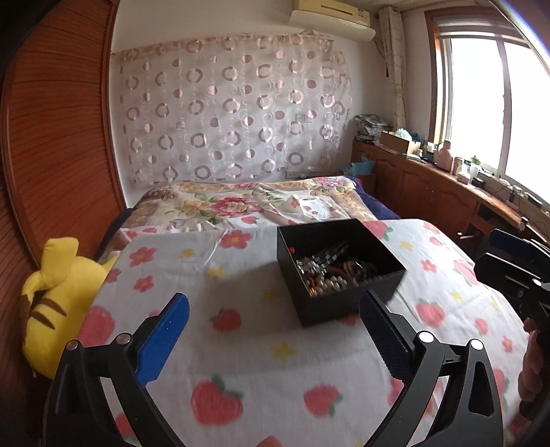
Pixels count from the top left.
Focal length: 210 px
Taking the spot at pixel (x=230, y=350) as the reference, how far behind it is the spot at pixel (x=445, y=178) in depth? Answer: ~84.0 centimetres
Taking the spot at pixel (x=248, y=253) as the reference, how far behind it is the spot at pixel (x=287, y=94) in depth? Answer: ~134.0 centimetres
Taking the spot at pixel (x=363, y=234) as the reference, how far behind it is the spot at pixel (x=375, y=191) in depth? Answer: ~152.8 centimetres
